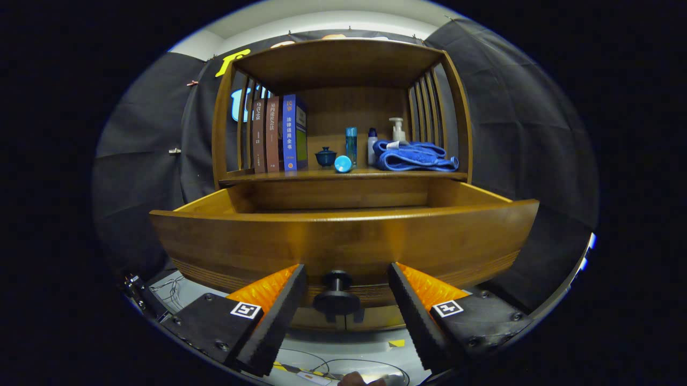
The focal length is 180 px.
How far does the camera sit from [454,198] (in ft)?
1.026

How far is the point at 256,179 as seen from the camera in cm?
30.5

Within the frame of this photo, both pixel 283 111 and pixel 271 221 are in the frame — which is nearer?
pixel 271 221

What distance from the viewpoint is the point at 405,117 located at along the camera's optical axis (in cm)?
56.6

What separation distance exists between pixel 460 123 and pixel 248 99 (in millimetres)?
565

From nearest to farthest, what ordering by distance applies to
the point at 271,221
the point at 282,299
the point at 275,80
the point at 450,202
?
the point at 282,299 → the point at 271,221 → the point at 450,202 → the point at 275,80

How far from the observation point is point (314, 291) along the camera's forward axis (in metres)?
0.156

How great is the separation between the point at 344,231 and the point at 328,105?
1.981 feet

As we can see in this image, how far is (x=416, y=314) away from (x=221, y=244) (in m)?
0.181

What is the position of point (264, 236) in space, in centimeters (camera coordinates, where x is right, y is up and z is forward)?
(-7.2, -3.6, 13.7)

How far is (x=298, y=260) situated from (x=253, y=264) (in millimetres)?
52

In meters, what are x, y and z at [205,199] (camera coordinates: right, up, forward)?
(-0.249, 0.001, 0.234)

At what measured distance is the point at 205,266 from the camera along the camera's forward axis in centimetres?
15.1

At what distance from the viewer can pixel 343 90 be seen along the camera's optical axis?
0.541 metres

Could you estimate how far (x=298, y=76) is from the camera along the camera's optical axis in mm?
415

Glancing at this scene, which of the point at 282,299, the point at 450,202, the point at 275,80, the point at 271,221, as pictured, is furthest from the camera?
the point at 275,80

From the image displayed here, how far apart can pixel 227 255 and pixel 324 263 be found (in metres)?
0.106

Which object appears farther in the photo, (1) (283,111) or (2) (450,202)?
(1) (283,111)

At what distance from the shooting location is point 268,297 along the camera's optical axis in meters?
0.088

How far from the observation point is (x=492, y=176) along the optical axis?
62.8 cm

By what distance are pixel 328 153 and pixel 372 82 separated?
362 millimetres

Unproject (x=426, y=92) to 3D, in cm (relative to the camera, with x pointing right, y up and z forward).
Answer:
(24.0, 37.7, 39.9)

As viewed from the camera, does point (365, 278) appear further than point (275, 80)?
No
